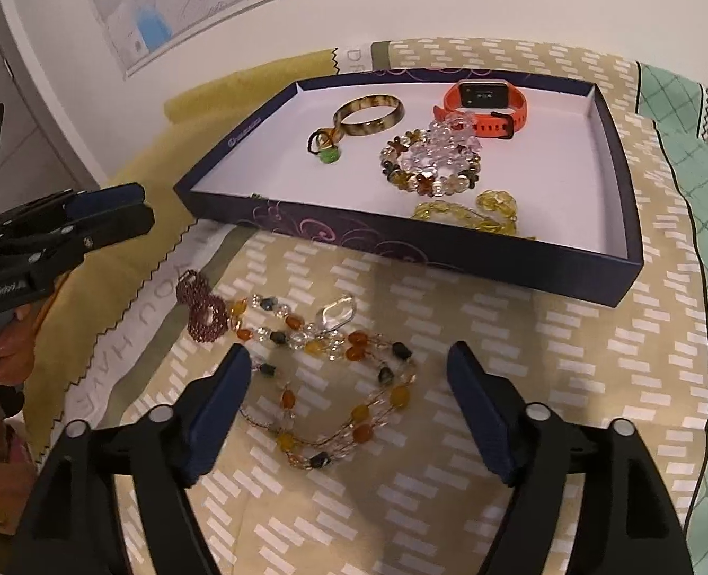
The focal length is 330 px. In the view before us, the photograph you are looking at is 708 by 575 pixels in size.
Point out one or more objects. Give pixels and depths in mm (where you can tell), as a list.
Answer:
- dark blue tray (451,250): 135 mm
- orange watch (486,107)
- yellow bead strand (470,215)
- patterned beige cloth (530,394)
- multicolour bead necklace (335,388)
- maroon bead bracelet (200,306)

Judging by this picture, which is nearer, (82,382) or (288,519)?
(288,519)

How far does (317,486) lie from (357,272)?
0.102m

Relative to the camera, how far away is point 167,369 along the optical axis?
0.159 meters

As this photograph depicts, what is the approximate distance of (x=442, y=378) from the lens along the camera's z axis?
121 millimetres

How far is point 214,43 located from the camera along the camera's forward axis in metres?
0.374

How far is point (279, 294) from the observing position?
169 millimetres

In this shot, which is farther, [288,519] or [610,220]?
[610,220]

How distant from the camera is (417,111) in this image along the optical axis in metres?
0.235

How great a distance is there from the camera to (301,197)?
0.694 ft

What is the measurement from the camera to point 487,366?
118mm

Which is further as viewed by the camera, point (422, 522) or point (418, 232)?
point (418, 232)

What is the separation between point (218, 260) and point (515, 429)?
19.1cm

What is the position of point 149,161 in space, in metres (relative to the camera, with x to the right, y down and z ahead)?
(-0.305, -0.181, 0.388)

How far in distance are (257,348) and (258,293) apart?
3.5 cm

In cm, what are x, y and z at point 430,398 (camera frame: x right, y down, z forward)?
(2.9, 4.3, 11.7)

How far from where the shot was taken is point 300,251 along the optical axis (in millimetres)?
184

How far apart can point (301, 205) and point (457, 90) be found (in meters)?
0.168
